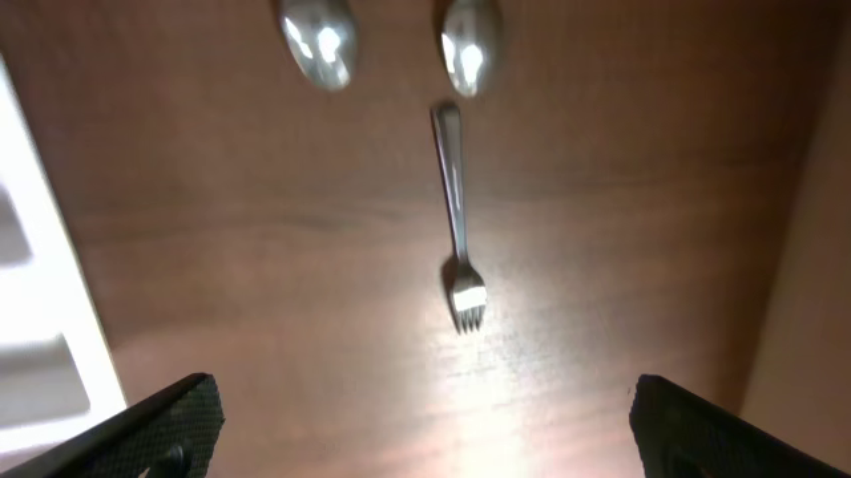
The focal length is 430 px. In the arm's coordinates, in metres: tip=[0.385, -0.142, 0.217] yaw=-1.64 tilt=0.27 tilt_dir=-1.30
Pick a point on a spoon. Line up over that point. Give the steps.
Spoon: at (317, 20)
Where the gripper would land: (343, 182)
Offset right in the image ~ -0.011 m
Offset up in the image ~ 0.101 m
Image right, in the arm's axes = (cos(yaw), sin(yaw)) = (cos(-1.64), sin(-1.64)) = (-0.069, -0.998)
Image up, in the arm's axes = (-sin(yaw), cos(yaw)) = (0.998, -0.069)
Move = offset right * image right + offset up * image up = -0.011 * (-0.069, -0.998) + 0.101 * (0.998, -0.069) = (0.102, 0.004) m
Goal = tip + move = (0.385, -0.142) + (0.102, 0.004) = (0.487, -0.138) m
Length of the move = sqrt(0.102**2 + 0.004**2) = 0.102 m
Lined up to begin with (within 0.02 m)? 0.102 >= 0.02, so no
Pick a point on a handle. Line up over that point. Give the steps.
Handle: at (444, 113)
Where the gripper would land: (343, 182)
Offset right in the image ~ 0.072 m
Offset up in the image ~ 0.046 m
Image right, in the arm's axes = (cos(yaw), sin(yaw)) = (cos(-1.64), sin(-1.64)) = (-0.069, -0.998)
Image up, in the arm's axes = (-sin(yaw), cos(yaw)) = (0.998, -0.069)
Move = offset right * image right + offset up * image up = 0.072 * (-0.069, -0.998) + 0.046 * (0.998, -0.069) = (0.041, -0.075) m
Goal = tip + move = (0.385, -0.142) + (0.041, -0.075) = (0.426, -0.217) m
Length of the move = sqrt(0.041**2 + (-0.075)**2) = 0.085 m
Lined up to begin with (within 0.02 m)? 0.085 >= 0.02, so no
